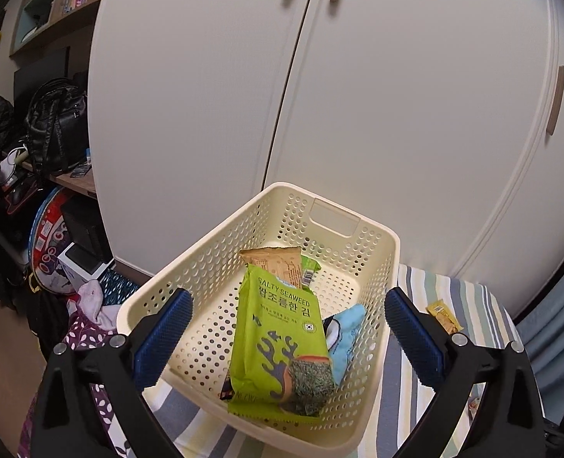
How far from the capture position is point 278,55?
270mm

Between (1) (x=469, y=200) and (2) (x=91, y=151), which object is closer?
(1) (x=469, y=200)

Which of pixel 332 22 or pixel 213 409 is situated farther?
pixel 332 22

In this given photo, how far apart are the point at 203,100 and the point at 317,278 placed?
13.15 inches

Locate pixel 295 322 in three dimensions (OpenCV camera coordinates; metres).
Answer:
(0.011, 0.083, 0.199)

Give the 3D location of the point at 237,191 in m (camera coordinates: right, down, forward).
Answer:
(-0.079, -0.066, 0.412)

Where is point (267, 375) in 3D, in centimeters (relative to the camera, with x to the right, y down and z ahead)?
(-1.0, 9.8, 13.7)

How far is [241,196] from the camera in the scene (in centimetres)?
41.7

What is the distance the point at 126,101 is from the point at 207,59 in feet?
0.638

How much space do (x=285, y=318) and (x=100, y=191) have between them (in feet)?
1.913

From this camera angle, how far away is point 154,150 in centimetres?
39.3

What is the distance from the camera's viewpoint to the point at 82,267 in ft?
1.949

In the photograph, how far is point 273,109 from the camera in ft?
1.048

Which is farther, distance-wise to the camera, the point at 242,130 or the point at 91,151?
the point at 91,151

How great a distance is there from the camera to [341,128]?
317mm

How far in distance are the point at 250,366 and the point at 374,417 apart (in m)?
0.188

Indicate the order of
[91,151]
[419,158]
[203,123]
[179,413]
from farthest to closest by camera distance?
[91,151] → [203,123] → [419,158] → [179,413]

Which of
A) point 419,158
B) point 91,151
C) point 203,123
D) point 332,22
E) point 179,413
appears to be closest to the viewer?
point 179,413

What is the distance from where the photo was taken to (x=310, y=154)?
350mm

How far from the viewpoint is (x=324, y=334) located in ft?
0.711

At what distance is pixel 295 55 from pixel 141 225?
50.0 cm

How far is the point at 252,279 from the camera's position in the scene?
0.206 m

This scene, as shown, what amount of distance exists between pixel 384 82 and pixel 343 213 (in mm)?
200
